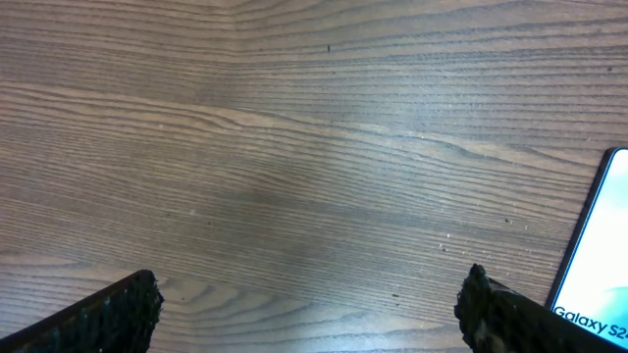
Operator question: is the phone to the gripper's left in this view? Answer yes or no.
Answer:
no
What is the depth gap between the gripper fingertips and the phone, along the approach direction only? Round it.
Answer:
12 centimeters
